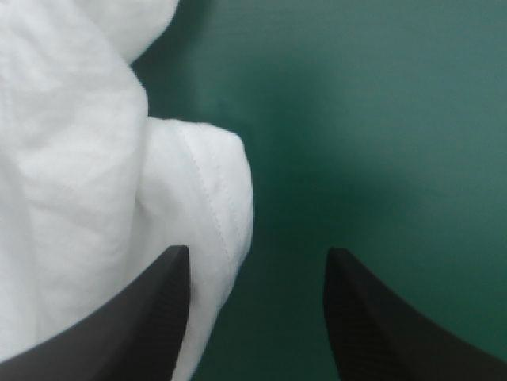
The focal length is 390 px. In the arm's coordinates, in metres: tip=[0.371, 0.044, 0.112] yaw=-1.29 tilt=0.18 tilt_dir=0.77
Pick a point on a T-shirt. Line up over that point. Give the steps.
T-shirt: pixel (197, 198)
Spot straight below the gripper: (262, 237)
Error right in the image ≈ -0.019 m
Error up in the image ≈ 0.023 m
Image right, in the arm's axes = (cos(yaw), sin(yaw)) = (cos(-1.29), sin(-1.29)) = (0.277, -0.961)
Image up, in the arm's axes = (-sin(yaw), cos(yaw)) = (0.961, 0.277)
Move = error right × image right + error up × image up = -0.019 × (0.277, -0.961) + 0.023 × (0.961, 0.277) = (0.017, 0.025) m
Target = tip + move = (0.371, 0.044) + (0.017, 0.025) = (0.388, 0.069) m
Distance to move = √(0.017² + 0.025²) = 0.030 m
Lined up already (within 0.02 m)? 0.030 ≥ 0.02, so no
